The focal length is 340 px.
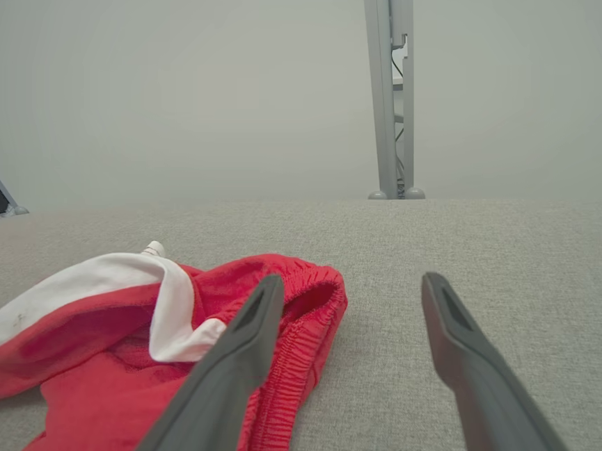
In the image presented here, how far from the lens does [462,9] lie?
50.2 cm

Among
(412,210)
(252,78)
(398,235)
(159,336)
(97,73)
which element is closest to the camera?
(159,336)

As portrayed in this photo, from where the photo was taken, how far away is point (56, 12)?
2.269 ft

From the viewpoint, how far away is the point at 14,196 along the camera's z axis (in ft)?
3.23

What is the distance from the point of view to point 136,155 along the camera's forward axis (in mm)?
803

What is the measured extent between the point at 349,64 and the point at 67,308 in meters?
0.55

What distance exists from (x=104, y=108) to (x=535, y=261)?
2.704 feet

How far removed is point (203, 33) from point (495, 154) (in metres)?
0.55

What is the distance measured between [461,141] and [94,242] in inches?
22.35

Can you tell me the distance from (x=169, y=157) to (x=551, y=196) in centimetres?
76.8

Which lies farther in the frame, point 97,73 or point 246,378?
point 97,73

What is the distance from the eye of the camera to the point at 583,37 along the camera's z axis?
46.0 centimetres

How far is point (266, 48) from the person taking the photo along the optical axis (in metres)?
0.61

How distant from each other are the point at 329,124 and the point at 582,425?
1.920 ft

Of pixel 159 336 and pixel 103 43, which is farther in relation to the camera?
pixel 103 43

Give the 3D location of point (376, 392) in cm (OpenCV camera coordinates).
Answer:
(3.9, 8.8, 17.1)

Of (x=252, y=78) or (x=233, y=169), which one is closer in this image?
(x=252, y=78)

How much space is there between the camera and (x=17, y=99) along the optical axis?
818 millimetres

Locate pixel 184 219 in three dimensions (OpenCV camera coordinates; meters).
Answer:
(-0.132, -0.007, 0.417)

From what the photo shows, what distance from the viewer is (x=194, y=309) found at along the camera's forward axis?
7.52 inches

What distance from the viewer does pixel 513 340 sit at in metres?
0.18

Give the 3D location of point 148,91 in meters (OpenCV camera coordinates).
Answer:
(-0.289, -0.257, 0.720)

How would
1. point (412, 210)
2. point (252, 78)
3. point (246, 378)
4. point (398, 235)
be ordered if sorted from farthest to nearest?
point (252, 78), point (412, 210), point (398, 235), point (246, 378)
